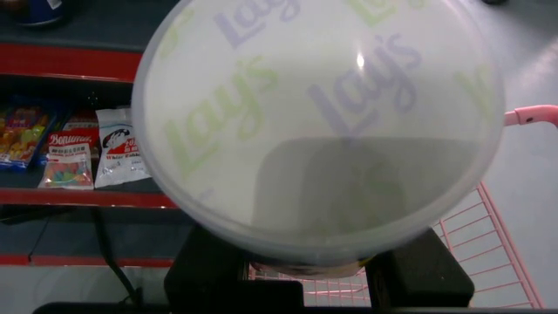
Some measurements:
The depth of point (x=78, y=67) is 385 millimetres.
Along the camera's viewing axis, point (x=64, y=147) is 723 millimetres out.
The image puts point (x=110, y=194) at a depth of 708 millimetres.
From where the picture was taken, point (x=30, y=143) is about 731 millimetres away.
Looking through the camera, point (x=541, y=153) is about 1584 millimetres away.
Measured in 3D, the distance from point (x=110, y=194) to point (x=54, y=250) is 521 millimetres.
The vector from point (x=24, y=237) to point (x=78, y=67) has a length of 976 millimetres.
